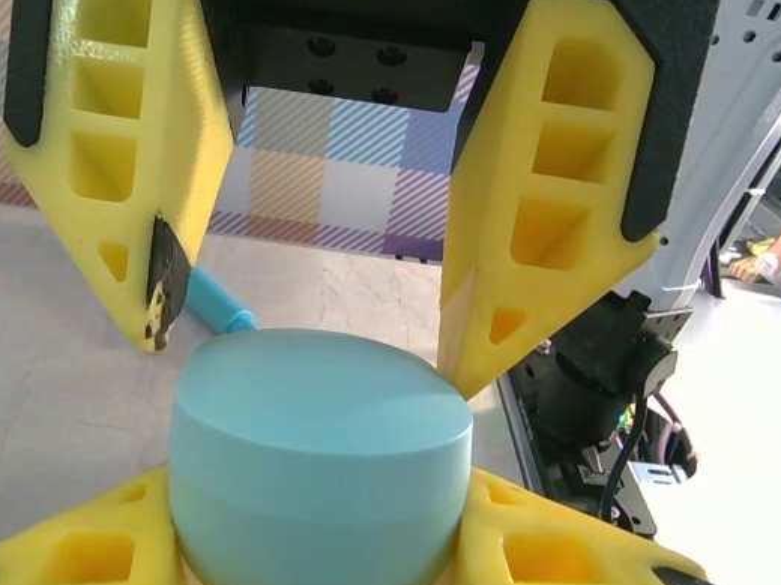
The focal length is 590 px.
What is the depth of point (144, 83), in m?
0.09
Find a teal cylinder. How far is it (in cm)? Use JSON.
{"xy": [320, 441], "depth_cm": 6.2}
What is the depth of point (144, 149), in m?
0.09
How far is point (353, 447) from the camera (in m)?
0.06
